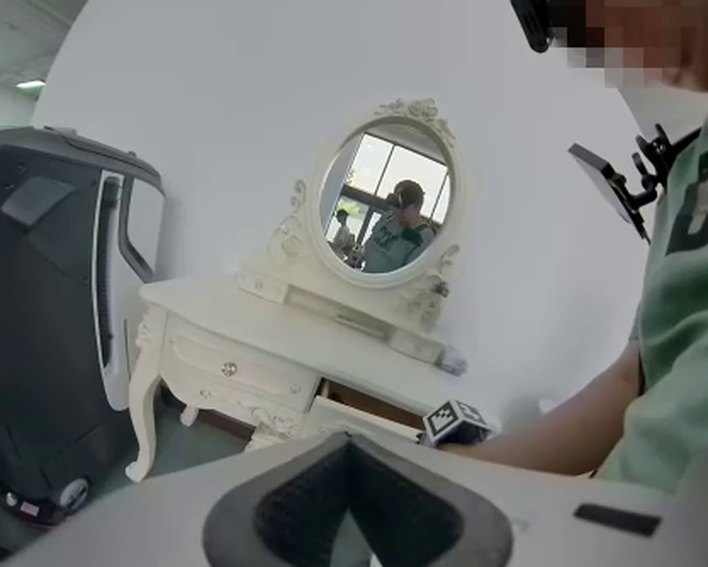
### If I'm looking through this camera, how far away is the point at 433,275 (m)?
Close to 0.92 m.

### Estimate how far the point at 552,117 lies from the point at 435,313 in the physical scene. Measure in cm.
Straight line: 99 cm.

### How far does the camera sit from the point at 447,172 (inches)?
Somewhere near 36 in.

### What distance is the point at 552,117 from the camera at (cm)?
Roughly 86 cm from the viewpoint.

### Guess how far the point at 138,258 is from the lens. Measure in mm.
Somewhere near 660 mm.

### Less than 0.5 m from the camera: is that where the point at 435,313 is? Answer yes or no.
No.

